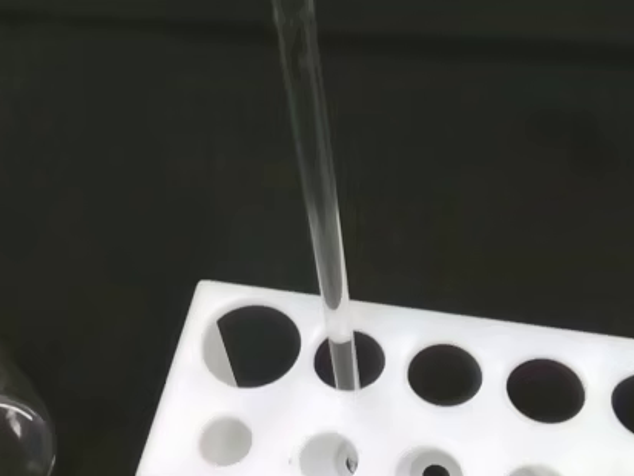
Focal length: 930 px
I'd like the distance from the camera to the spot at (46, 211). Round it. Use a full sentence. Measured from the camera, the spot at (46, 211) is 17 in away.
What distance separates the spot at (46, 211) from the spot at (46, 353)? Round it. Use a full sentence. distance from the spot at (46, 211) to the spot at (46, 353) is roughly 3 in
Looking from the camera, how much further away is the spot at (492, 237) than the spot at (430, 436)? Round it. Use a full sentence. The front-to-back separation from the spot at (430, 436) back to the spot at (492, 237) is 6 in.
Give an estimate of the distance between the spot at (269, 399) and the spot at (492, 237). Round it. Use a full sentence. A string stretched from the spot at (269, 399) to the spot at (492, 237) would measure 7 in.
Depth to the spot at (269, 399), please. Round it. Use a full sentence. The spot at (269, 399) is at a depth of 11 in.
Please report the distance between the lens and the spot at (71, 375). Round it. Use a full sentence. Along the camera's viewing axis, the spot at (71, 375) is 15 in out.
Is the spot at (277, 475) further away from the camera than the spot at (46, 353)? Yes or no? no
